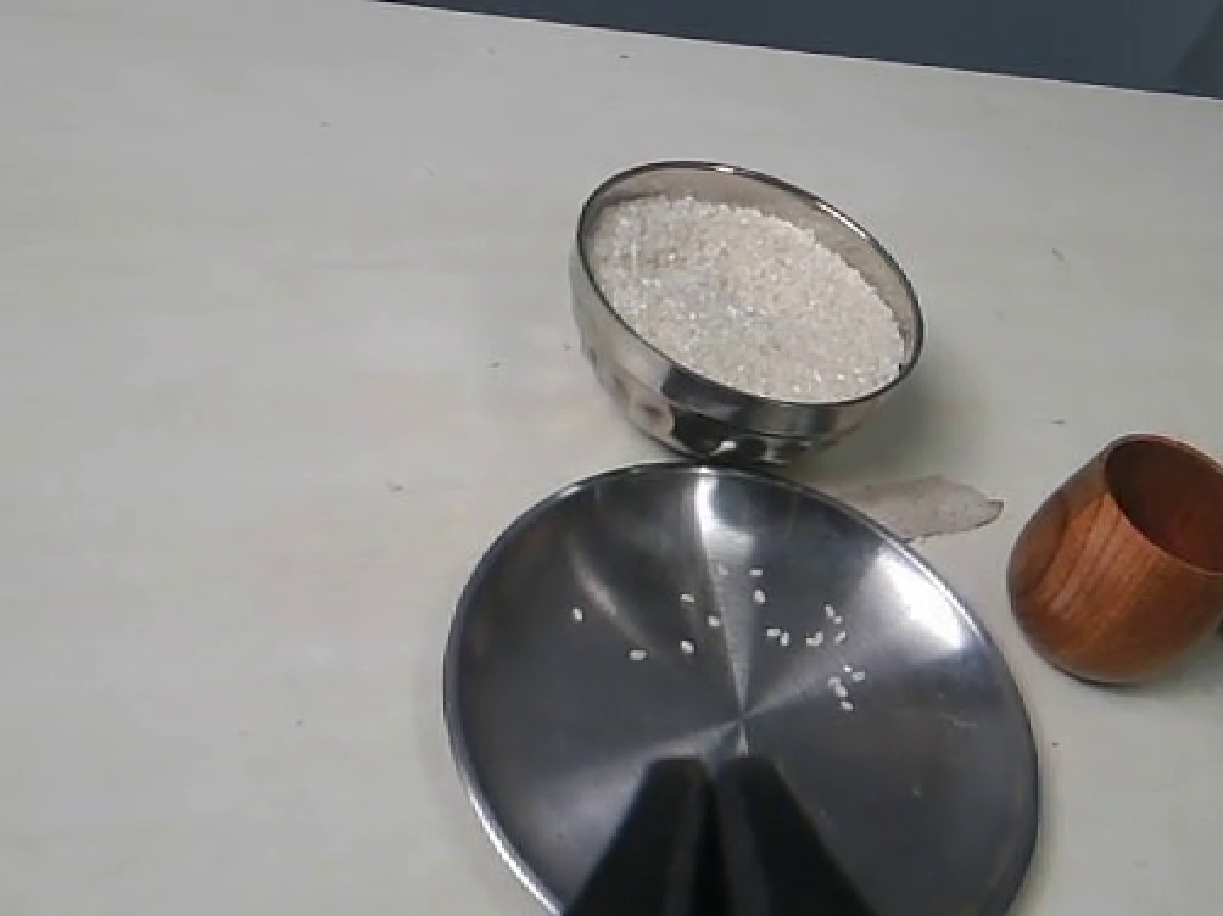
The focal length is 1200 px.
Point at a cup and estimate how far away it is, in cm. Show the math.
Pixel: (1131, 561)
Endpoints: (1059, 487), (1207, 635)
Size in pixels = sqrt((1207 - 1059)^2 + (635 - 487)^2) = 209 px
True size: about 7.5 cm
Distance = focal length * true size / size in pixels = 1200 * 7.5 / 209 = 43.1 cm
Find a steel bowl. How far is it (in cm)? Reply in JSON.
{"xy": [697, 415], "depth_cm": 42.5}
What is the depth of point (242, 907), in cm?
31.9
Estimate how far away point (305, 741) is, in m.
0.354
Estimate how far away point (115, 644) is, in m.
0.355
